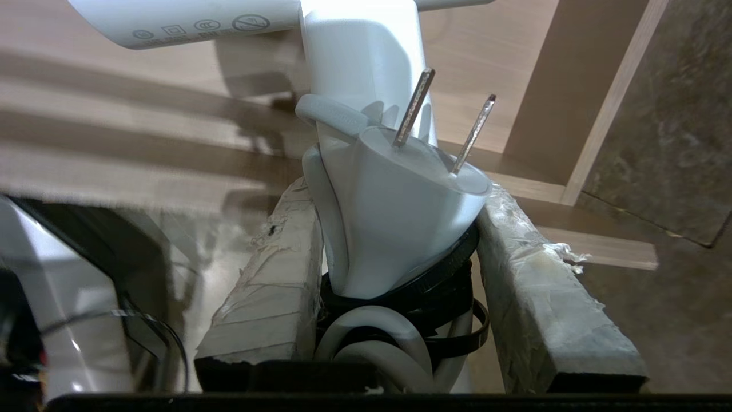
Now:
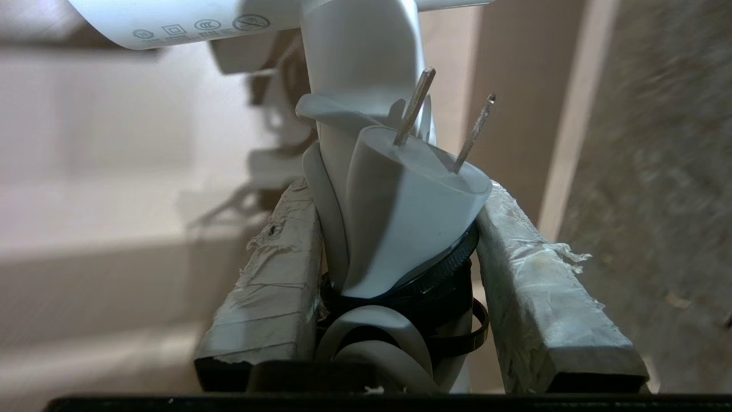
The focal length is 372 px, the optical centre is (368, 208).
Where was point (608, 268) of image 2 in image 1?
[622, 215]
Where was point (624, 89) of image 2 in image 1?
[658, 76]
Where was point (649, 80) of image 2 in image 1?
[679, 69]
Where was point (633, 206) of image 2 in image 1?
[650, 165]
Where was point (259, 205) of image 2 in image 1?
hidden
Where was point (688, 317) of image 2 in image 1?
[680, 246]
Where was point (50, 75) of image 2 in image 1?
out of view
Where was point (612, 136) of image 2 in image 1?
[642, 112]
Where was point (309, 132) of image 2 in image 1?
hidden
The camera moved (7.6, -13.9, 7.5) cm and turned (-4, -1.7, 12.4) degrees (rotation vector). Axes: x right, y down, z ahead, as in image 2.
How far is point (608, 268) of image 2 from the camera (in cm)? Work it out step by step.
In image 1: (622, 215)
Lens distortion: small
With the camera's turn undone = (622, 215) rotated by (4, 1.7, -12.4) degrees = (633, 132)
Disparity in y = 132 - 268 = -136 px
Pixels from centre = 132 - 208 = -76 px
Depth = (focal length * move down - pixels from centre * move ahead) / disparity = (372 * (-13.9) - (-76) * 7.5) / (-136) = (-5170.8 - (-570)) / (-136) = -4600.8 / (-136) = 33.8 cm
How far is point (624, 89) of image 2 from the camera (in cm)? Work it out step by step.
In image 1: (658, 76)
Lens distortion: small
With the camera's turn undone = (658, 76) rotated by (4, 1.7, -12.4) degrees = (646, -22)
Disparity in y = -22 - 89 = -111 px
Pixels from centre = -22 - 208 = -230 px
Depth = (focal length * move down - pixels from centre * move ahead) / disparity = (372 * (-13.9) - (-230) * 7.5) / (-111) = (-5170.8 - (-1725)) / (-111) = -3445.8 / (-111) = 31.0 cm
